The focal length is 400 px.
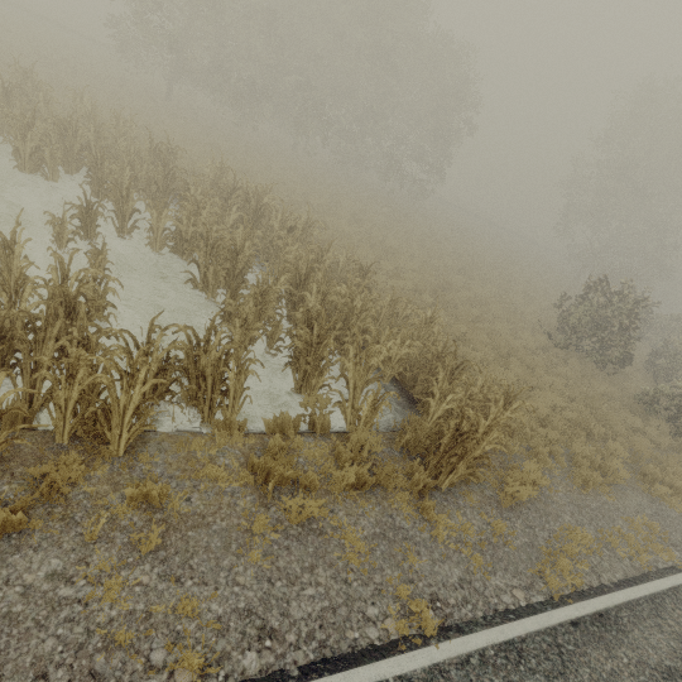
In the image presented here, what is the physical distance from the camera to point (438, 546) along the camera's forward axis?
6006 millimetres

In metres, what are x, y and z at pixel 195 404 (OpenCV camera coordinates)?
(-2.43, 1.08, 6.72)

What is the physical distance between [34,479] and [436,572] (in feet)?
17.1

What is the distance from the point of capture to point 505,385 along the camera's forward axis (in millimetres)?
8039

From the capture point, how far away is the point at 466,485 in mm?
7489

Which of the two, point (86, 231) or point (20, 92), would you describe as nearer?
point (86, 231)

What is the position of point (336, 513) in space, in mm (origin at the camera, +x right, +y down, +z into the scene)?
(-65, 2512, 5762)

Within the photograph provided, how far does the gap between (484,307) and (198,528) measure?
15.7m

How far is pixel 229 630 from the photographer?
4009mm

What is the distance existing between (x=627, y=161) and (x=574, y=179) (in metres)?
6.56

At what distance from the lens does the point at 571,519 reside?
311 inches

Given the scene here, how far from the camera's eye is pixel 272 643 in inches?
159

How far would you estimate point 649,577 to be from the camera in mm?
7212

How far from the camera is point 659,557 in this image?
8.01 meters

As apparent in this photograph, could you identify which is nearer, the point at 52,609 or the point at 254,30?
the point at 52,609

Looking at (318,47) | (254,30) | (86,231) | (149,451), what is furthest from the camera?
(318,47)

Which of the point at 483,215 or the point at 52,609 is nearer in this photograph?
the point at 52,609

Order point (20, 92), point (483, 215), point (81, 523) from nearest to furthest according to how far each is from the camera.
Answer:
point (81, 523) < point (20, 92) < point (483, 215)

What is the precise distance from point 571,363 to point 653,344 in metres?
18.4

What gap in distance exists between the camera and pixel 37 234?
1002 cm

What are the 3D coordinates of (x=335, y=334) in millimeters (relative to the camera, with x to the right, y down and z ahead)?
(-128, -137, 9149)
